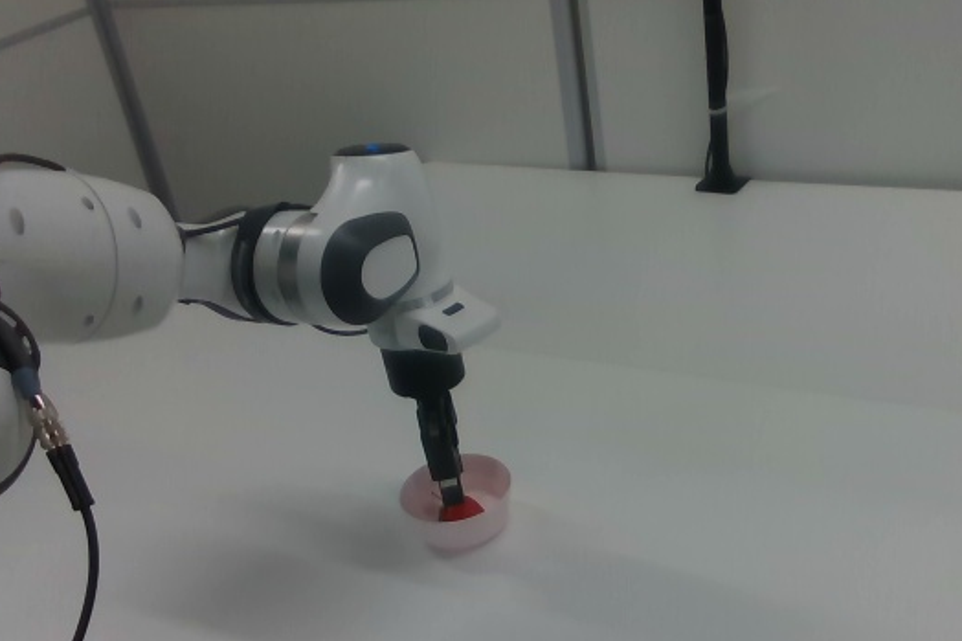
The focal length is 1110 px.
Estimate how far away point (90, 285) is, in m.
0.682
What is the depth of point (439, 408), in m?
1.057
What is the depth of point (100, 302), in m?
0.694
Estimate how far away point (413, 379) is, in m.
1.042
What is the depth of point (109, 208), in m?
0.698
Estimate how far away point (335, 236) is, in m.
0.897
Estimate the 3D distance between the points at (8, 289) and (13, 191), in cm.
6.0
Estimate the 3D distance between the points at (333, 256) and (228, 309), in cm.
13.5
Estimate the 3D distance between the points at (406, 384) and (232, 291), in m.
0.185
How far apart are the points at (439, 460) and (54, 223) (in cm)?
46.2
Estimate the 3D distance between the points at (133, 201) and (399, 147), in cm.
29.7
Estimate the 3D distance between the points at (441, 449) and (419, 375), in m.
0.073
